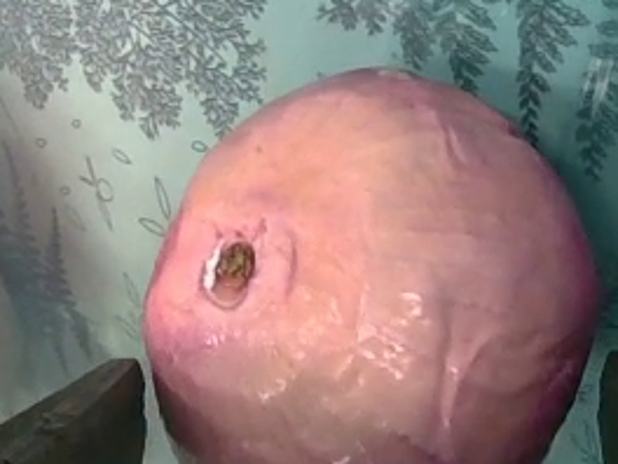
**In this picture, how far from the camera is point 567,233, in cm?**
12.3 centimeters

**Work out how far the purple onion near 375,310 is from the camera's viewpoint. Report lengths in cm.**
11.3 centimeters

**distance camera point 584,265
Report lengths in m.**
0.124 meters

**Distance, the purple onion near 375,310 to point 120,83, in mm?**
144 millimeters

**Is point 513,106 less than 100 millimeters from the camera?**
nope

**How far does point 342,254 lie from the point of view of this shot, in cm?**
11.6 centimeters

